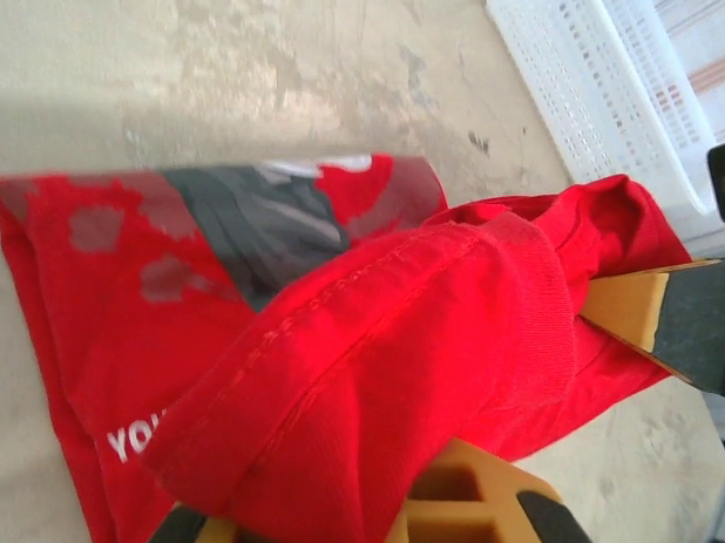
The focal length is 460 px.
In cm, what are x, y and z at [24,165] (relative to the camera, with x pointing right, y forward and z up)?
(-13.2, 17.5, 4.1)

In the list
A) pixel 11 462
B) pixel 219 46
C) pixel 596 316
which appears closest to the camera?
pixel 11 462

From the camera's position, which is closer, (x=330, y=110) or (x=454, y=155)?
(x=330, y=110)

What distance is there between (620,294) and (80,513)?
0.23 metres

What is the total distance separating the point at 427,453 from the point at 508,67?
52.2 cm

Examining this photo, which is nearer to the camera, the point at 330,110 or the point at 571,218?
the point at 571,218

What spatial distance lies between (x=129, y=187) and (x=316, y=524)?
16.8 centimetres

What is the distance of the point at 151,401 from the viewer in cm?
16.3

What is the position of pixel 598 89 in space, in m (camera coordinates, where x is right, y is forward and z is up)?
(0.228, 0.438, 0.175)

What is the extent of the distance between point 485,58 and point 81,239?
0.43m

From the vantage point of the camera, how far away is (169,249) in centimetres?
18.5

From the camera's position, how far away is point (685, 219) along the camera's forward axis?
43.6 centimetres

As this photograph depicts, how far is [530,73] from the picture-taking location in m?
0.49

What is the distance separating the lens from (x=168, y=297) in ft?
0.59

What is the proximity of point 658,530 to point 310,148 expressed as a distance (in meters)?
0.45

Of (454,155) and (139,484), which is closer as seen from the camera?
(139,484)

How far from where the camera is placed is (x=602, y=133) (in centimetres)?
45.5

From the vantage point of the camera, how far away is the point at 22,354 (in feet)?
0.52

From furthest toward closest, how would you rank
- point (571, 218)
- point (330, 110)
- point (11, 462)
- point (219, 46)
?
point (330, 110) → point (219, 46) → point (571, 218) → point (11, 462)

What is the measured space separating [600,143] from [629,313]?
12.71 inches

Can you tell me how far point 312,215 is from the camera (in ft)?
0.74

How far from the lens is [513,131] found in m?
0.46

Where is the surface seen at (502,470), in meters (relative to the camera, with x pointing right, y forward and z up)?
(0.021, 0.068, -0.030)
